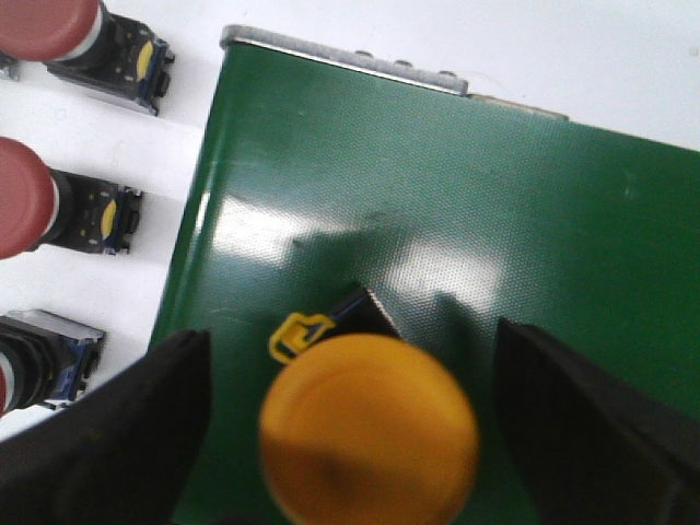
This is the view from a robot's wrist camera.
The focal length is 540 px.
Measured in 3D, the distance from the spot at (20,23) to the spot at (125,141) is 3.1 inches.
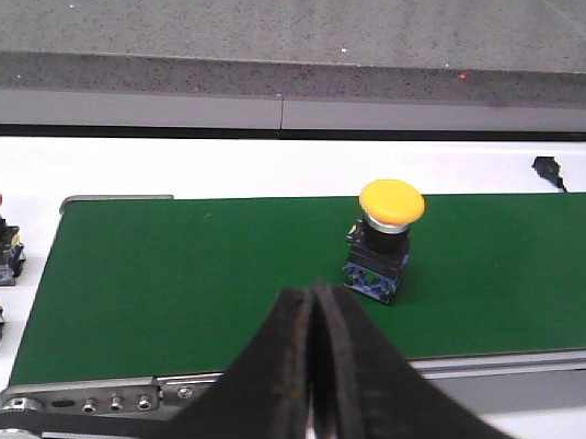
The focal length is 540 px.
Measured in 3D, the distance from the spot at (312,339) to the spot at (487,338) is 10.6 inches.
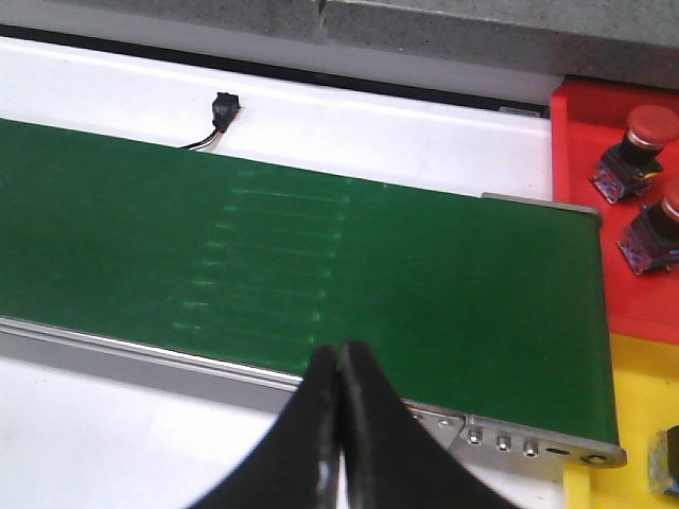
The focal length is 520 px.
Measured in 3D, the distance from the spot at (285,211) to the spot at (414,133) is 7.6 inches.
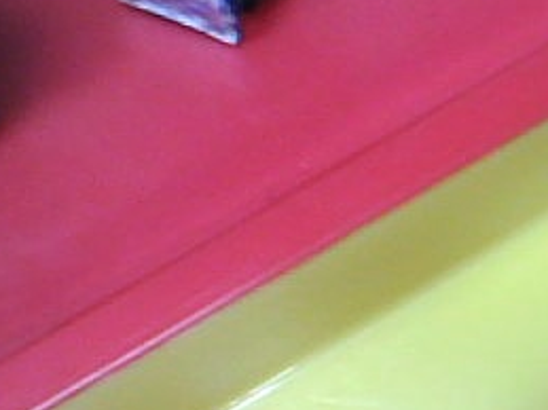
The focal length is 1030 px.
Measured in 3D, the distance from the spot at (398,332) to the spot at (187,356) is 1.9 inches.
